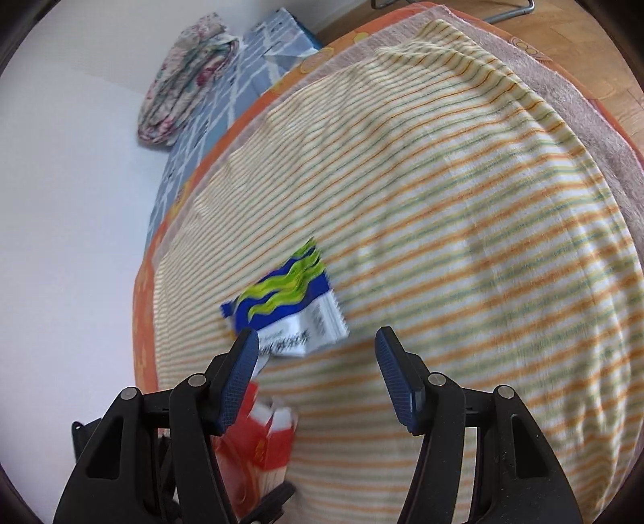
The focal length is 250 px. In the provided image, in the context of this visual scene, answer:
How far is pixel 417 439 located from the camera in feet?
0.317

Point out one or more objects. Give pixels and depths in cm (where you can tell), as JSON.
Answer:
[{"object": "wrapper", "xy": [285, 310], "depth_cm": 15.3}, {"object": "white wall", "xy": [68, 201]}, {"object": "orange cover", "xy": [145, 322], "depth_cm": 52.8}, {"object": "folded floral cloth", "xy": [181, 76], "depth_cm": 76.6}, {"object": "blue grid sheet", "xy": [226, 93], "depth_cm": 61.0}, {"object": "red box", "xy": [265, 443], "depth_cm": 13.1}]

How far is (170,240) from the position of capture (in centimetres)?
39.5

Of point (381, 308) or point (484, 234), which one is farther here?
point (381, 308)

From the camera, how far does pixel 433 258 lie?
0.114 meters

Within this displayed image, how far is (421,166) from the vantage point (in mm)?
124

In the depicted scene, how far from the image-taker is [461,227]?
107 mm

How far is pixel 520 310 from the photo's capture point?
8.2 centimetres

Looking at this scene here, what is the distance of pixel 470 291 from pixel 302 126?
0.195 m

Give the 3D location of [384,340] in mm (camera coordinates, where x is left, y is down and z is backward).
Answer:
(-29, 31, -100)

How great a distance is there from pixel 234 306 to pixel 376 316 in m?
0.103

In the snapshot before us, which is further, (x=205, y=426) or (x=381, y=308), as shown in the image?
(x=381, y=308)

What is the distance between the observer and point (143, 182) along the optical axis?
38.11 inches

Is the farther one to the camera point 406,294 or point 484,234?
point 406,294

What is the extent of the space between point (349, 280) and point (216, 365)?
8.7cm

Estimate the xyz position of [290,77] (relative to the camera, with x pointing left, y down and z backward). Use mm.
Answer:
(41, -291, -297)

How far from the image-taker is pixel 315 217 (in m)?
0.171

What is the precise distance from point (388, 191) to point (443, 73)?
108mm
